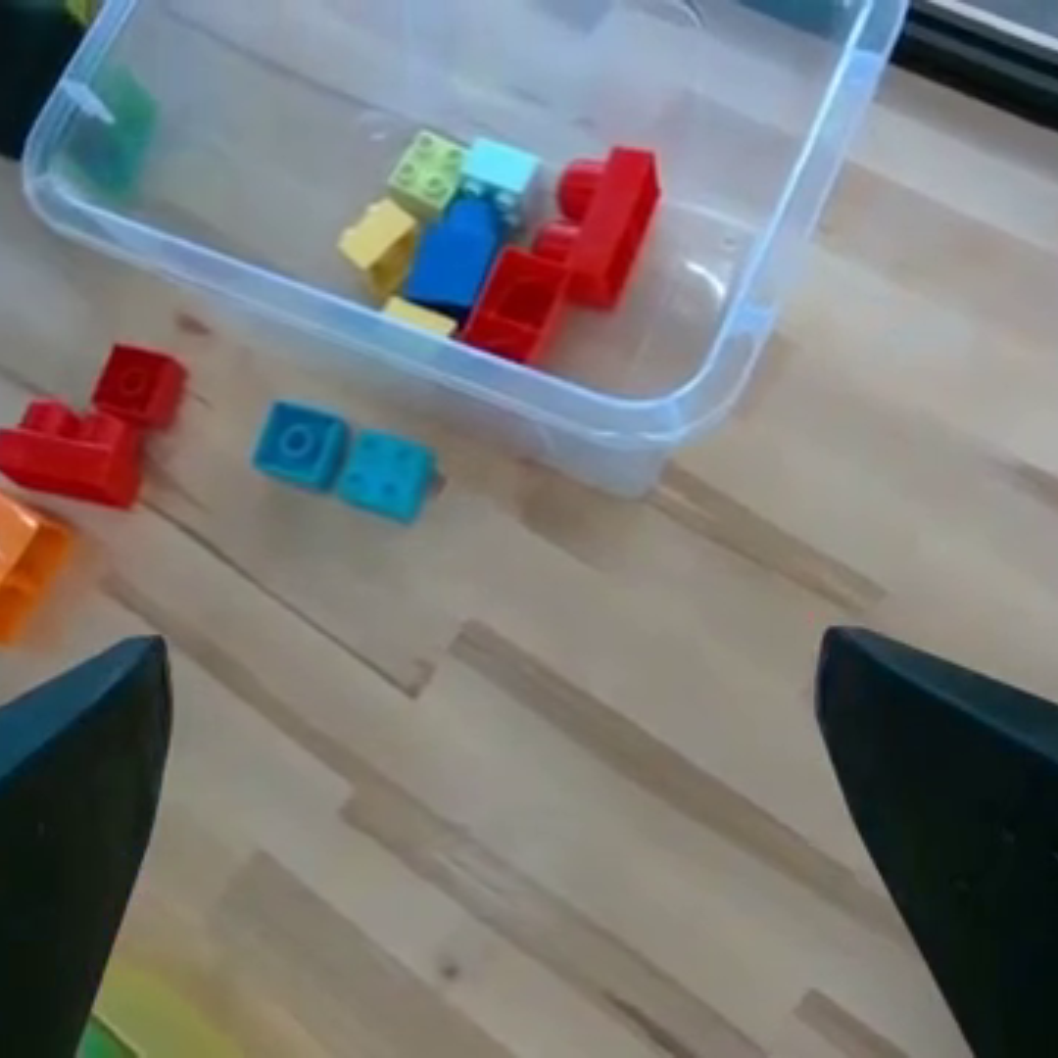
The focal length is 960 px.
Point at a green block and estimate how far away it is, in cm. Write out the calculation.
Pixel: (421, 180)
Edge pixels: (407, 210), (449, 143)
Size in pixels = sqrt((449 - 407)**2 + (210 - 143)**2) = 79 px
Physical size ~ 3.6 cm
Distance from the camera = focal length * physical size / size in pixels = 960 * 3.6 / 79 = 43.7 cm
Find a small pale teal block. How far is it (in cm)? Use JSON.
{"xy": [501, 171], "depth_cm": 42.2}
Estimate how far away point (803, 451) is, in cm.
40.0
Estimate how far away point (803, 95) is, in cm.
44.2
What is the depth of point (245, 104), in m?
0.499
